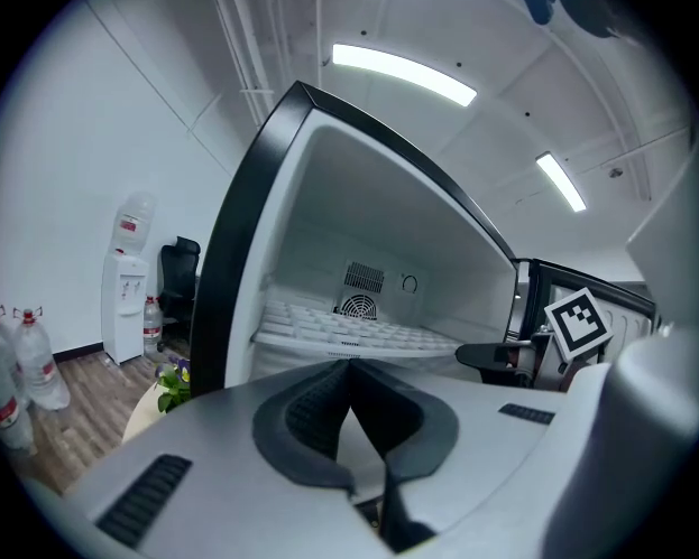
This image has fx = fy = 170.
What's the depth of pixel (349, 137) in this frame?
Looks like 9.6 centimetres.
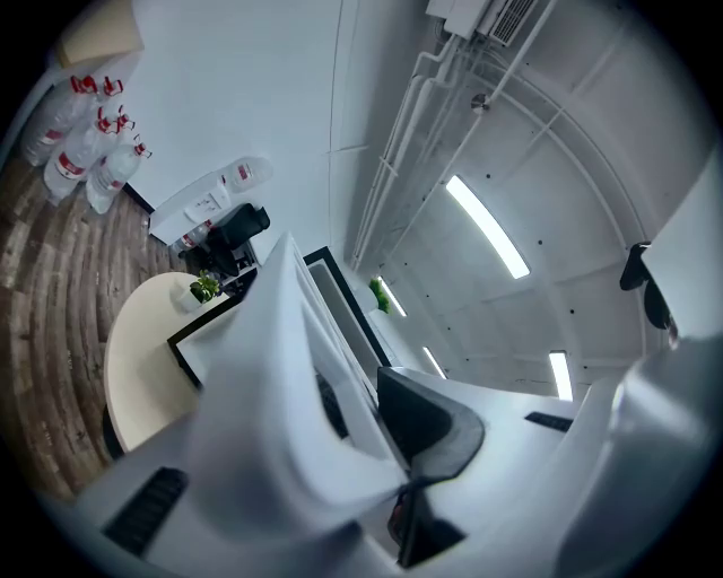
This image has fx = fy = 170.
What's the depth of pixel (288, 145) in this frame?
Looks like 139.8 centimetres.
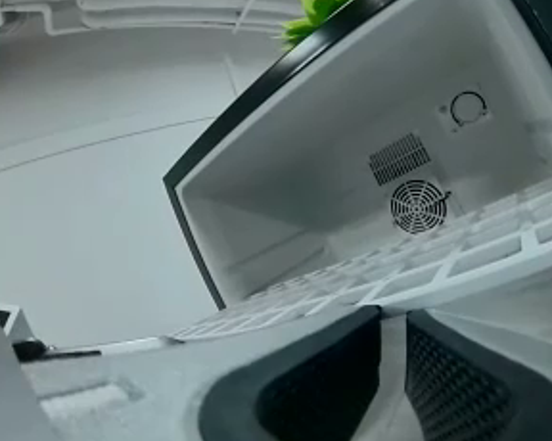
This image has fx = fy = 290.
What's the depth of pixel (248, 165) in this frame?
Looks like 34.5 centimetres.
